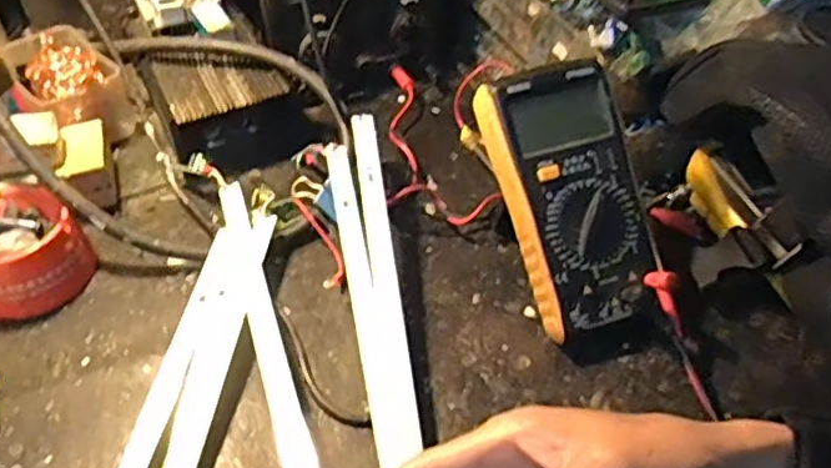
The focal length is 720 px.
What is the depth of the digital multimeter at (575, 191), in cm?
45.2
